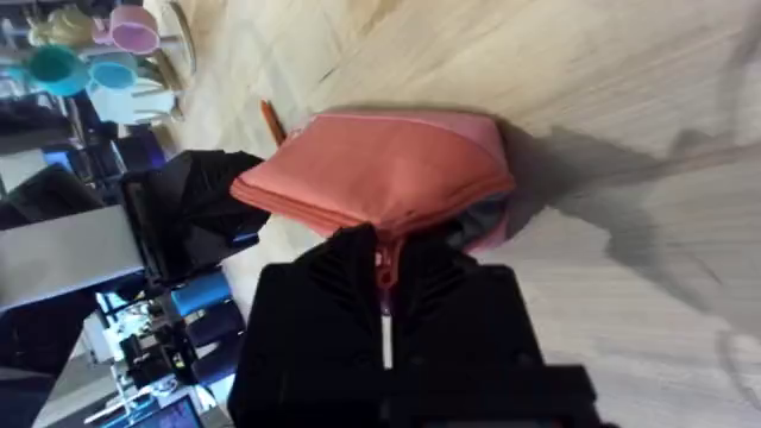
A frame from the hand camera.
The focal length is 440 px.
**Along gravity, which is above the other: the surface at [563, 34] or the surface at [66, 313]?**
surface at [66, 313]

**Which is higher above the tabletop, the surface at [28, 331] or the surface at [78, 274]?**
surface at [28, 331]

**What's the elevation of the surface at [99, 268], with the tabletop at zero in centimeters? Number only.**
19.6

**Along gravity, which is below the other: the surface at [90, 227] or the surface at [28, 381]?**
surface at [90, 227]

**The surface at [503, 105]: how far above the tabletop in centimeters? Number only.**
0.0

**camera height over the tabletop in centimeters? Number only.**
19.2

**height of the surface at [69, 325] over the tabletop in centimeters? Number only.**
23.3

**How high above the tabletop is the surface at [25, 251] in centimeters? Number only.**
23.4

